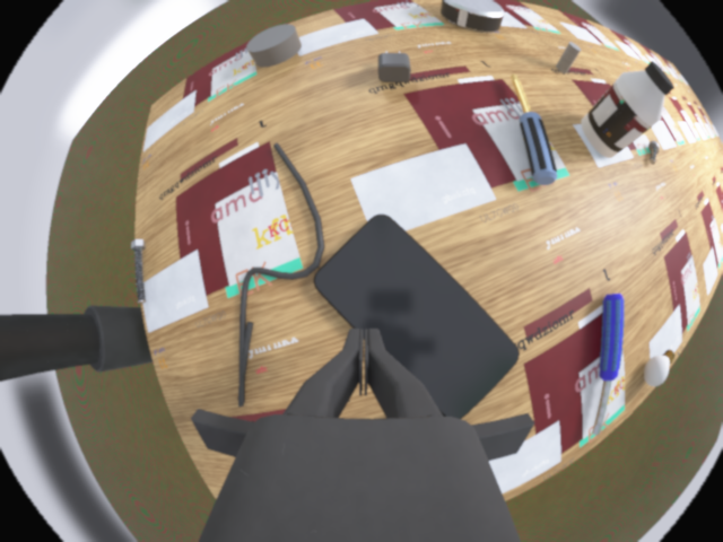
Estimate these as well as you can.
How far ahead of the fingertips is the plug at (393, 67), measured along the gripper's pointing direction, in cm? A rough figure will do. Close to 10 cm.
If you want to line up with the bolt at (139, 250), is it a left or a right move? Left, as far as I can tell.
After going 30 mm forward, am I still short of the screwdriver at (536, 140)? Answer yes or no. Yes.
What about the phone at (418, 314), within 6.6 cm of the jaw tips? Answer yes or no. Yes.
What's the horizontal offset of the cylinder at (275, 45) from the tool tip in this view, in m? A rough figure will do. Something like 0.10 m left.
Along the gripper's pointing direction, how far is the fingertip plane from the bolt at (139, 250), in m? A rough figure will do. Close to 0.08 m.
